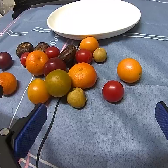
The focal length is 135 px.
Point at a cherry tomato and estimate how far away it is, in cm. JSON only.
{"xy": [113, 90], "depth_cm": 17.3}
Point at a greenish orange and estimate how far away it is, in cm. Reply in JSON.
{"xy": [58, 82], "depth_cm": 16.4}
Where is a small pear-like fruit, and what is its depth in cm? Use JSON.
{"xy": [76, 97], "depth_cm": 17.3}
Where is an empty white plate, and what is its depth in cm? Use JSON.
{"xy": [94, 18], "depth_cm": 38.1}
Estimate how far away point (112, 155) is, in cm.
12.9
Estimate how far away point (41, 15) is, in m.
0.46
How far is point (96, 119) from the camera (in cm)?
16.7
